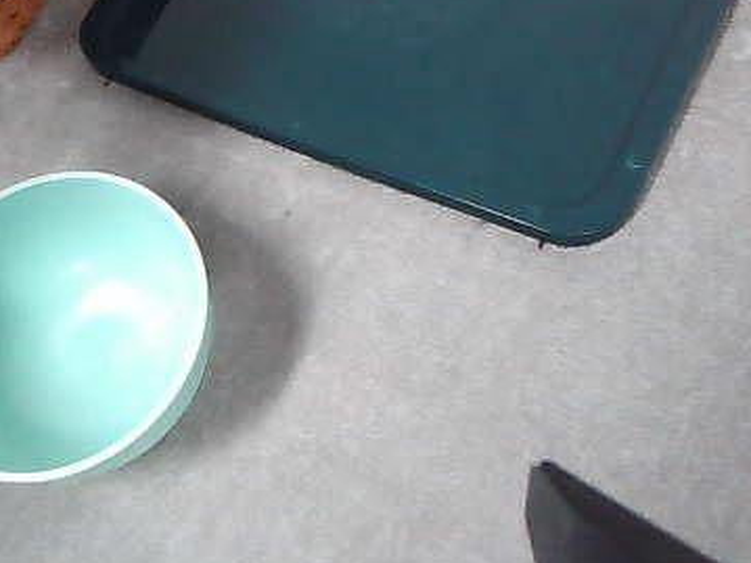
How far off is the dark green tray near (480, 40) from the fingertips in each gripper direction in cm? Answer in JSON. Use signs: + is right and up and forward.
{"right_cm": 9.9, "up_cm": 1.7, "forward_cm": 31.0}
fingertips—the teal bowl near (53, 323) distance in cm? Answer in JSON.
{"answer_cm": 28.8}
